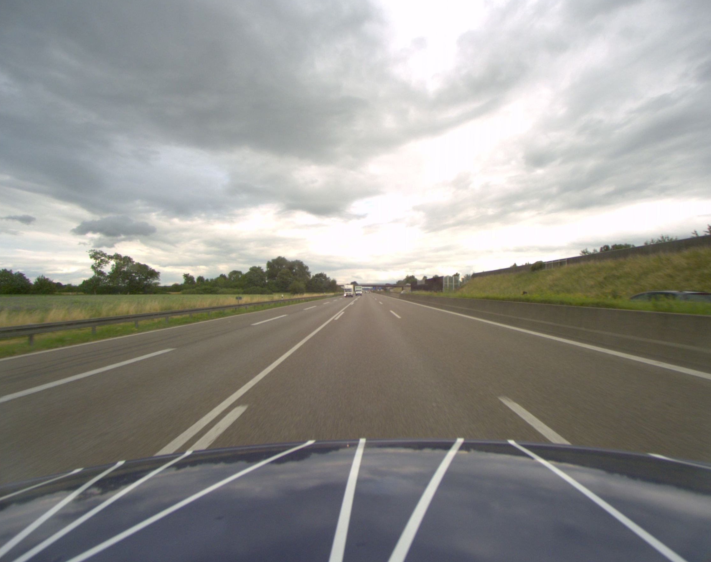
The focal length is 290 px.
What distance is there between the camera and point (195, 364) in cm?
694

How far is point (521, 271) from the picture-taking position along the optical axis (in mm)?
71033

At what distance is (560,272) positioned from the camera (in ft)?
172

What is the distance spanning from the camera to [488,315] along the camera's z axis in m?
14.3

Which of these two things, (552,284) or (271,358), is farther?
(552,284)

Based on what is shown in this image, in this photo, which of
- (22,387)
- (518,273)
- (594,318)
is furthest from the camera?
(518,273)

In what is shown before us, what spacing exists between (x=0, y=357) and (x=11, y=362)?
2.10ft

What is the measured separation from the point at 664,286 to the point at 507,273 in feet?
156

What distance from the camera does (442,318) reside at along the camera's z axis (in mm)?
15491

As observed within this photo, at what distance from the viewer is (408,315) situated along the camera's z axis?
1790cm

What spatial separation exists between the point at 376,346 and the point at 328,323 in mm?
6552

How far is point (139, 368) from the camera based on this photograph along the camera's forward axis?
674cm

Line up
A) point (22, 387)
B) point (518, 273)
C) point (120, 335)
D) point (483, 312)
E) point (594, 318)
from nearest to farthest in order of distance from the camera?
1. point (22, 387)
2. point (594, 318)
3. point (120, 335)
4. point (483, 312)
5. point (518, 273)

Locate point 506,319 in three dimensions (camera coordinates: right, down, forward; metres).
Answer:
(6.66, 1.70, 12.53)

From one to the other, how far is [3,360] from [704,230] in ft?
204

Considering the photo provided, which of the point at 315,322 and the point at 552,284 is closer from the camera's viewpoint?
the point at 315,322

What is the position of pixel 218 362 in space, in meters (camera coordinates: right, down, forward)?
(-3.38, 2.01, 7.13)

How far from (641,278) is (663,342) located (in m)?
39.4

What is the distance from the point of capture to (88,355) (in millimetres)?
8344

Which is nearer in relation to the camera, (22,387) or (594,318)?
(22,387)

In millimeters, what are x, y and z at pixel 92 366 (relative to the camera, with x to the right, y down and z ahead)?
(-6377, 2082, 7088)

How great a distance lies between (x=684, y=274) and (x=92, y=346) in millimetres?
47369

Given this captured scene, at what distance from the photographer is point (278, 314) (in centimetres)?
2197
